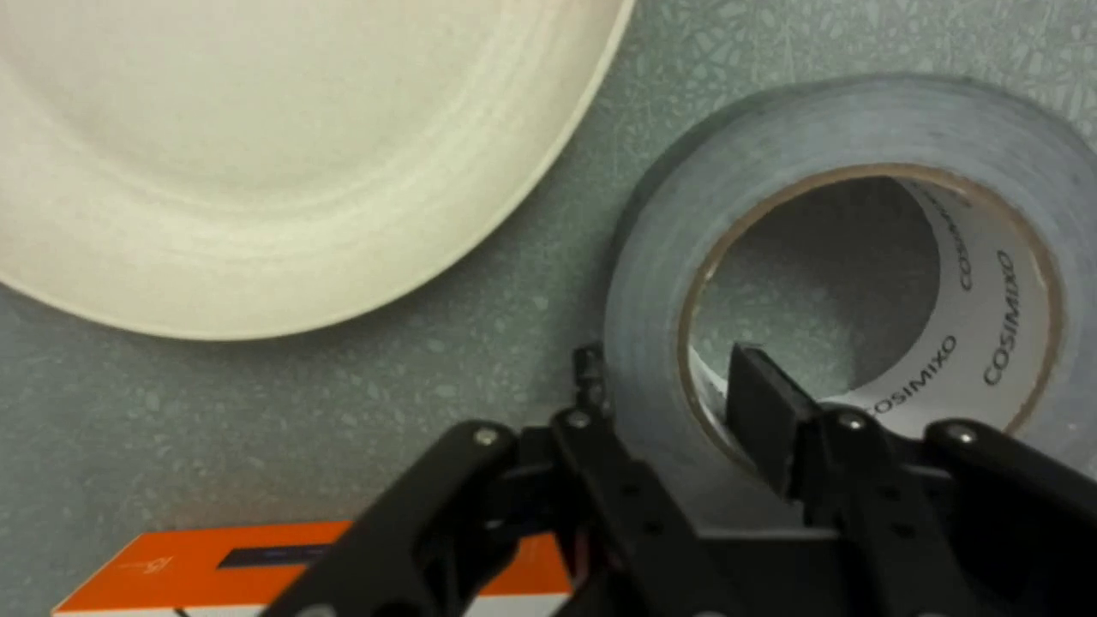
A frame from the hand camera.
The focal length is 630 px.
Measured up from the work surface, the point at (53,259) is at 2.5 centimeters.
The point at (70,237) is 1.8 centimeters above the work surface.
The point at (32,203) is 1.6 centimeters above the work surface.
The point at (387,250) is 2.1 centimeters above the work surface.
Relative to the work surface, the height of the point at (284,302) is 2.6 centimeters.
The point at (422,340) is 0.0 centimeters above the work surface.
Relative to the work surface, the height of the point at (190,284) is 2.1 centimeters.
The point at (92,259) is 2.1 centimeters above the work surface.
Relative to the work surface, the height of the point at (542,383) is 0.0 centimeters.
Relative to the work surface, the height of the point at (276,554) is 2.0 centimeters.
